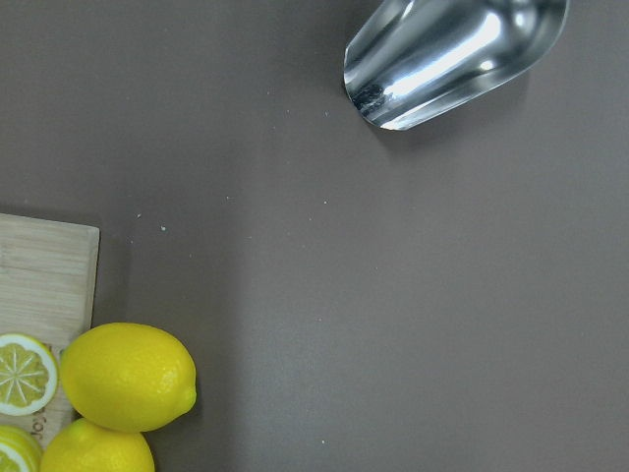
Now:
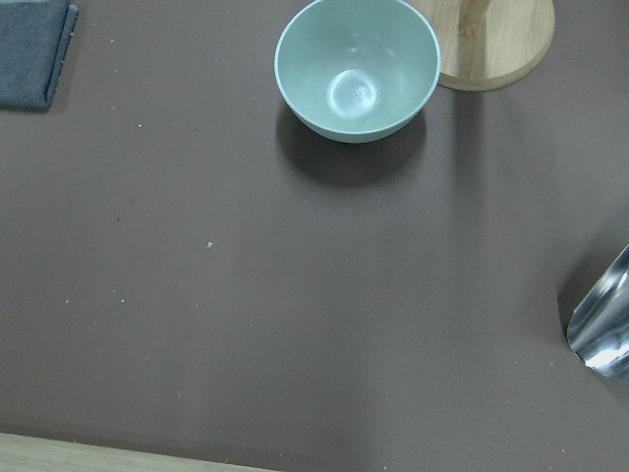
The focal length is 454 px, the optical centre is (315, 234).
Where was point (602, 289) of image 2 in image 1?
[381, 22]
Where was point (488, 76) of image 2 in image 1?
out of view
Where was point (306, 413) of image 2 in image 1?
[56, 159]
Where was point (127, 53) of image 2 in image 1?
out of view
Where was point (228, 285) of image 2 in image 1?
out of view
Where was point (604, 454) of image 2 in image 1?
[366, 205]
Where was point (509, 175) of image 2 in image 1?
out of view
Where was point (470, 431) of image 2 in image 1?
[232, 180]
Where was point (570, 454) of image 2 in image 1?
[332, 204]
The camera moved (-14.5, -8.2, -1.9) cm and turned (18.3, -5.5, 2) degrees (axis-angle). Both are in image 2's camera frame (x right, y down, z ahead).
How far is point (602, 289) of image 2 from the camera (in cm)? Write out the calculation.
In image 1: (381, 22)
Lens distortion: small
Corrected for the turn = (381, 22) rotated by (-18.3, 5.5, -2) degrees = (414, 176)
Shift in x = 414 - 602 = -188 px
Pixels from centre = 414 - 315 = 99 px
Depth = (focal length * move right - pixels from centre * move ahead) / shift = (454 * (-14.5) - 99 * (-1.9)) / (-188) = (-6583 - (-188.1)) / (-188) = -6394.9 / (-188) = 34.0 cm
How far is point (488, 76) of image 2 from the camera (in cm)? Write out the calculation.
In image 1: out of view, so can't triangulate
Depth: about 40.7 cm
